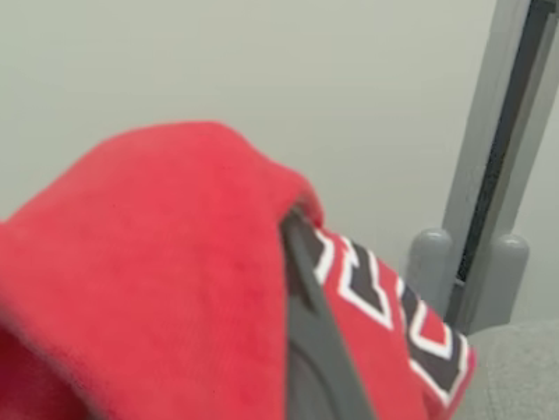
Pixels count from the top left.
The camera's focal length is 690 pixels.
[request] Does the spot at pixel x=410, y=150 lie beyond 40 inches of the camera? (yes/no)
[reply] no
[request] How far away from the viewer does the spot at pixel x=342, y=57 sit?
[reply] About 24.7 inches.
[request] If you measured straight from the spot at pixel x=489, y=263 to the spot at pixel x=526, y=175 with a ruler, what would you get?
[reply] Around 4.0 inches, point to point.
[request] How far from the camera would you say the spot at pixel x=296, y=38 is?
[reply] About 24.4 inches from the camera.
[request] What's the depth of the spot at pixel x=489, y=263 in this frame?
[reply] That's 28.8 inches.
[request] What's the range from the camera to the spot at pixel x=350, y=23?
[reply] Roughly 24.1 inches from the viewpoint.
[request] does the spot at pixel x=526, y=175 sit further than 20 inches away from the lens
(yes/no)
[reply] yes
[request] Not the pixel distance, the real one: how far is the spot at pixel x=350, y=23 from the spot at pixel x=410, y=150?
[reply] About 5.6 inches apart.
